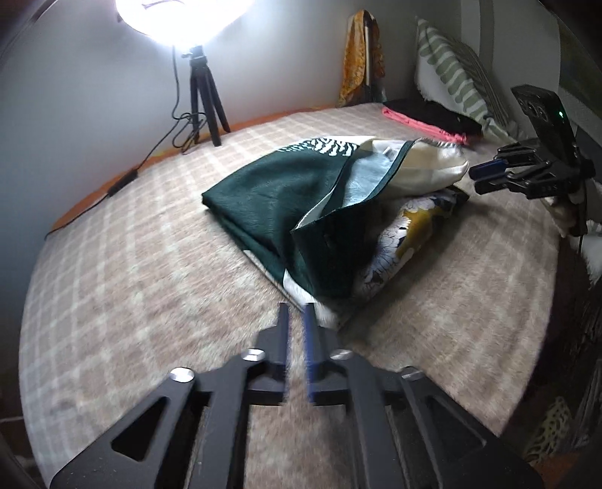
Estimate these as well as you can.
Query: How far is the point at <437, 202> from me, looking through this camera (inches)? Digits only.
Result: 7.4
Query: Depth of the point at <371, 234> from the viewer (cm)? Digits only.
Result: 17.1
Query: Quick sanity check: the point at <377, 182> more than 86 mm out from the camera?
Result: yes
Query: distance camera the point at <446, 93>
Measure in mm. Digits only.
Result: 552
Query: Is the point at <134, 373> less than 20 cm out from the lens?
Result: yes
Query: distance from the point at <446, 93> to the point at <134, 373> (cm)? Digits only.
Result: 100.8
